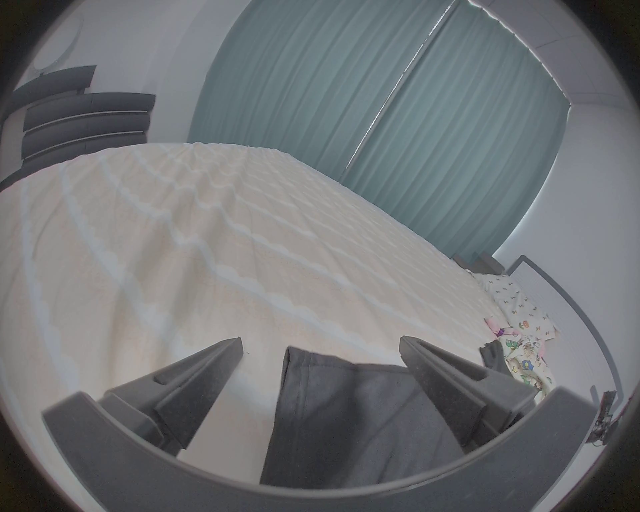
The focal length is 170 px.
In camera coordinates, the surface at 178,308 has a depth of 9.8 cm.
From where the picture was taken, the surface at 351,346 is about 15.2 cm away.
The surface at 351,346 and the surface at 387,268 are 22.5 cm apart.
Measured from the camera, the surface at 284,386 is 9.4 cm away.
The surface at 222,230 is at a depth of 19.1 cm.
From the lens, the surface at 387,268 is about 33.9 cm away.
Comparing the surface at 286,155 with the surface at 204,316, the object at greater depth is the surface at 286,155.
